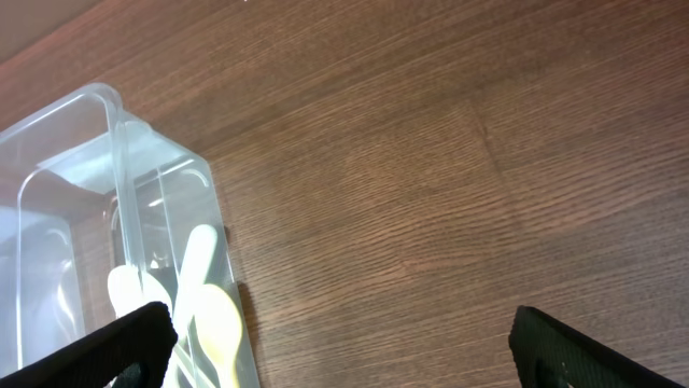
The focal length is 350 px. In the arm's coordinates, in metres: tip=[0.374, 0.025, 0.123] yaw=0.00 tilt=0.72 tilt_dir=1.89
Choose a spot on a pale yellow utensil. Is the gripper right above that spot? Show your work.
Pale yellow utensil: at (216, 313)
Going straight down, the gripper lands at: (398, 298)
Offset right in the image ≈ -0.128 m
Offset up in the image ≈ -0.012 m
Image right, in the arm's axes = (cos(yaw), sin(yaw)) = (cos(0.00), sin(0.00)) = (1.000, 0.000)
Image up, in the arm's axes = (-sin(yaw), cos(yaw)) = (0.000, 1.000)
Move = offset right × image right + offset up × image up = -0.128 × (1.000, 0.000) + (-0.012) × (0.000, 1.000) = (-0.128, -0.012) m
Goal = tip + move = (0.374, 0.025) + (-0.128, -0.012) = (0.246, 0.013) m
Distance to move = √((-0.128)² + (-0.012)²) = 0.129 m
Lined up (within 0.02 m)? 0.129 ≥ 0.02, so no
